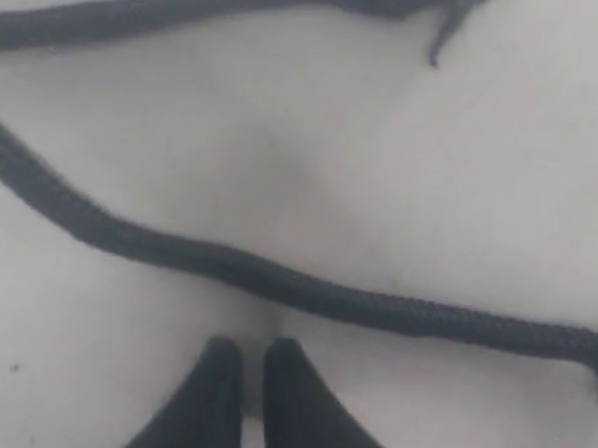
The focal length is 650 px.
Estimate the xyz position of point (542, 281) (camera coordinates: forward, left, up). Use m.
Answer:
(0.137, -0.050, -0.012)

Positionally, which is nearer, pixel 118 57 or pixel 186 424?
pixel 186 424

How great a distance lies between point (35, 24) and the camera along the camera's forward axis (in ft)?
0.368

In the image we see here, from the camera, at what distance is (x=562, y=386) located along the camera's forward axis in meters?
0.140

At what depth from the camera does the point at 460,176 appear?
0.432ft

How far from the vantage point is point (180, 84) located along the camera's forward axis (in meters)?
0.119

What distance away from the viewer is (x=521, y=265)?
13.6 cm

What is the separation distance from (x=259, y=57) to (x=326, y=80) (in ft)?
0.044

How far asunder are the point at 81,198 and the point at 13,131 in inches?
0.64

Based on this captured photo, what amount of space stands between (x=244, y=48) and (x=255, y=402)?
0.064 meters

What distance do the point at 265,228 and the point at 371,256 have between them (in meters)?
0.022

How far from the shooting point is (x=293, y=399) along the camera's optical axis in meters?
0.092

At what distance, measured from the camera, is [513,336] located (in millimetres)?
136

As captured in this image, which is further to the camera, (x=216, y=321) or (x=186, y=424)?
(x=216, y=321)

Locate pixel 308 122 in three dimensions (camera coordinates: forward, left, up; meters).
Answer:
(0.124, -0.002, 0.019)

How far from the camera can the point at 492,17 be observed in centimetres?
13.0

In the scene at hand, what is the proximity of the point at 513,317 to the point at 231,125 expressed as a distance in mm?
69

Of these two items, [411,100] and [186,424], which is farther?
[411,100]

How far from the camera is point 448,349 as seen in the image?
5.29 inches

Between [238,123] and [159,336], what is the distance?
43 mm

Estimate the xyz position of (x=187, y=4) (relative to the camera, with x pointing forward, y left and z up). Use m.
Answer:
(0.118, 0.020, 0.040)
